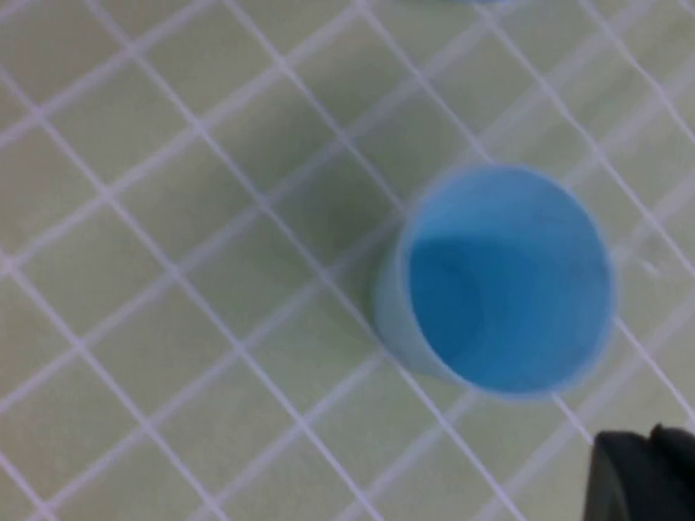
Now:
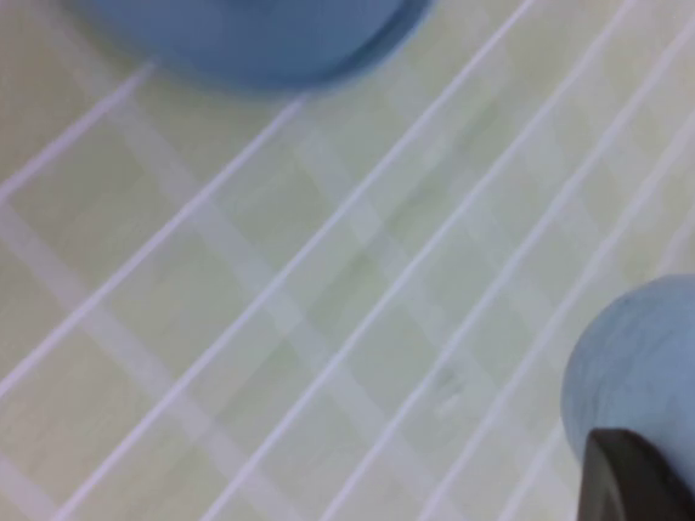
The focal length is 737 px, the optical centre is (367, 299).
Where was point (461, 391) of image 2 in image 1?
[666, 261]
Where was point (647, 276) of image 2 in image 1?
out of view
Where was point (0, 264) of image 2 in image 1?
[299, 104]
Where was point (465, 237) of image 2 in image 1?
[676, 127]
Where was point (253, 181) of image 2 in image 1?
[478, 64]
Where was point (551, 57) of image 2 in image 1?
out of view
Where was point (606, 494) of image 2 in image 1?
on the gripper
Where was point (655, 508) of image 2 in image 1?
on the gripper
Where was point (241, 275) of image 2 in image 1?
[464, 133]
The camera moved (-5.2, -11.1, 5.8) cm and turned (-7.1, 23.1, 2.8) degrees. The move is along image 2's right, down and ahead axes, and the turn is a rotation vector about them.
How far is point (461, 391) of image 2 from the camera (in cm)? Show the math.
Match in image 1: (666, 261)
Lens distortion: small
Without the rotation = (666, 261) rotated by (7.1, -23.1, -2.8) degrees = (351, 167)
Disparity in y = 167 - 391 = -224 px
Pixels from centre = 167 - 299 = -132 px
Depth = (focal length * move down - pixels from centre * move ahead) / disparity = (737 * (-11.1) - (-132) * 5.8) / (-224) = (-8180.7 - (-765.6)) / (-224) = -7415.1 / (-224) = 33.1 cm
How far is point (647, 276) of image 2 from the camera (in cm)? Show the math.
Match in image 1: out of view, so can't triangulate
Estimated depth ~ 41.8 cm
